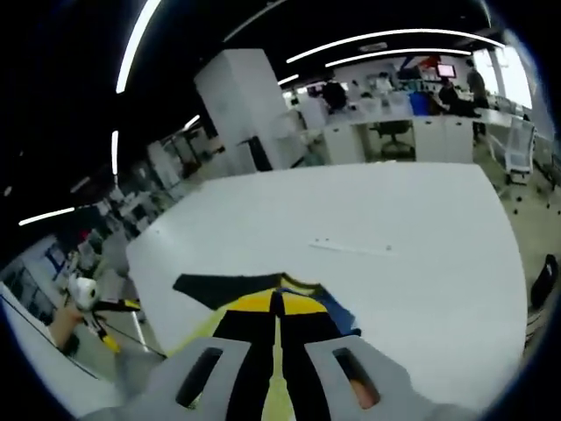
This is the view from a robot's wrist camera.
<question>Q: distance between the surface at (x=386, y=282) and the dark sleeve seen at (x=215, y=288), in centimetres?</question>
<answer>Approximately 51.8 centimetres.</answer>
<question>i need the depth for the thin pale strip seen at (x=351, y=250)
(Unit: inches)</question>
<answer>Roughly 19.7 inches.</answer>
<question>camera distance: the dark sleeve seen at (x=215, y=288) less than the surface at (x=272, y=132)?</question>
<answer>yes</answer>
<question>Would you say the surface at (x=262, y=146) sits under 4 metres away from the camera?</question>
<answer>yes</answer>
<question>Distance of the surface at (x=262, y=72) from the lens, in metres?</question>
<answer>Roughly 2.648 metres.</answer>
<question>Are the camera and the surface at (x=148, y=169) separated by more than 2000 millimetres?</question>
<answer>yes</answer>
